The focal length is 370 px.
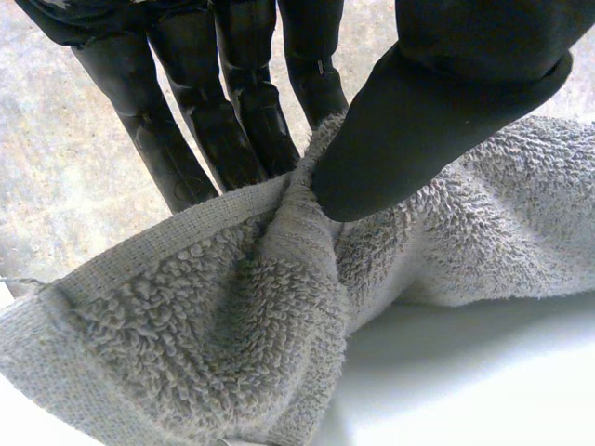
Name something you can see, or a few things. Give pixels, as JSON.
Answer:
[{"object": "towel", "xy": [233, 317]}]

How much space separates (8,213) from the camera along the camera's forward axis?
0.54 m

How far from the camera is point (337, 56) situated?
2.008 ft

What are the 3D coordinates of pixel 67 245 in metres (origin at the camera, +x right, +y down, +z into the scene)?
(-0.361, 0.031, 0.566)

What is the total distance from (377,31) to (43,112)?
54.0 cm

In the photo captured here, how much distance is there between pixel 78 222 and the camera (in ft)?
1.85

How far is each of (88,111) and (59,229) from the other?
186 millimetres

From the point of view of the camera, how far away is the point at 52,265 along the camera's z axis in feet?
1.86

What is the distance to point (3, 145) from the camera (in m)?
0.52

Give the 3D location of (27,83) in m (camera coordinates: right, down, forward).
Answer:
(-0.378, -0.200, 0.504)

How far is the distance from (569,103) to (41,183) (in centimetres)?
100.4

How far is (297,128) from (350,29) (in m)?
0.19

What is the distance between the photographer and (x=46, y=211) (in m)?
0.55

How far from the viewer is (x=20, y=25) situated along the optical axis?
1.601 feet

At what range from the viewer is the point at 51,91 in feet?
1.69
